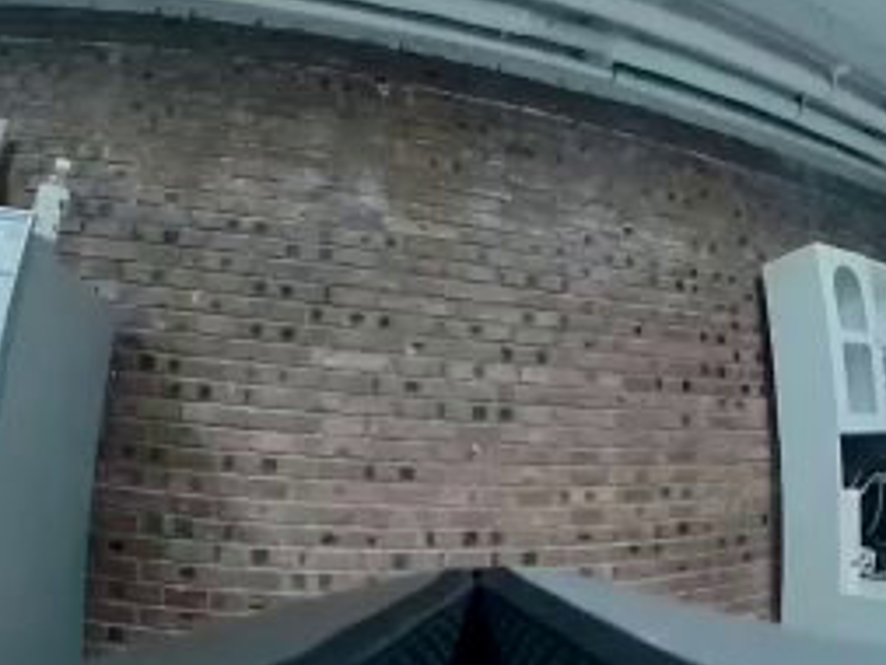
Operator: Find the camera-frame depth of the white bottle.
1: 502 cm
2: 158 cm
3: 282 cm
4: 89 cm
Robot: 4
